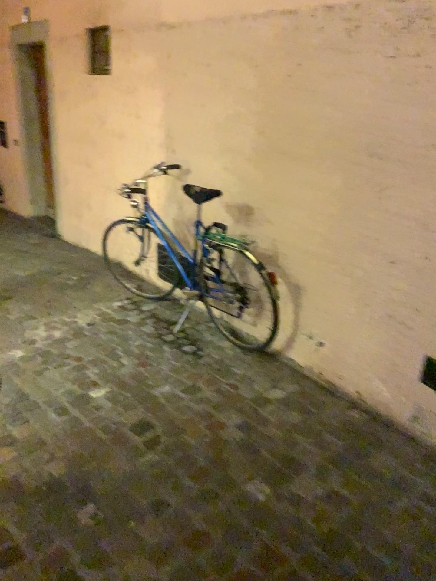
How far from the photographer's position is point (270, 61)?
8.14 feet

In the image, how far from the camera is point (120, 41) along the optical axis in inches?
151

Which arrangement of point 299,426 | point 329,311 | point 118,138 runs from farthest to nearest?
point 118,138 > point 329,311 > point 299,426

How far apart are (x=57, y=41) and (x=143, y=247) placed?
227 centimetres

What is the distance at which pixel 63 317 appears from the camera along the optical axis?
332cm

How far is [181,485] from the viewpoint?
5.78 feet

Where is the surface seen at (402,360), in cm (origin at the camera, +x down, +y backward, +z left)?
(33, -209, -80)

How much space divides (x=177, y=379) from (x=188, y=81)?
6.29 feet

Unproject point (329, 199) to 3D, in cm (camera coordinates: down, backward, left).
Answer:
(-40, -231, -54)

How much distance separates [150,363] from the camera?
270 cm

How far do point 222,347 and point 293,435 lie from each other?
940 millimetres

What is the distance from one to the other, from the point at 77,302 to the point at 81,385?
1.28 m

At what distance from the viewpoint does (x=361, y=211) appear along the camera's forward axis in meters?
2.16

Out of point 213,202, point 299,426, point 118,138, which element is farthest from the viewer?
point 118,138

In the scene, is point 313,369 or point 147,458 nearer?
point 147,458

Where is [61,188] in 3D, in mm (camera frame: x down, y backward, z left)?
(-979, -4945, 1592)

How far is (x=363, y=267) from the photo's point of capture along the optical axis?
220 centimetres

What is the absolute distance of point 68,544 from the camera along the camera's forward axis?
1.49 metres

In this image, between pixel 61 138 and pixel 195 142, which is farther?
pixel 61 138

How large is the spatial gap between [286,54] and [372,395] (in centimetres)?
169

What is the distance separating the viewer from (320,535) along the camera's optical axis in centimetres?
156

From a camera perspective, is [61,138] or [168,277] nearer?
[168,277]

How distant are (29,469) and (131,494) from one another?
43 centimetres
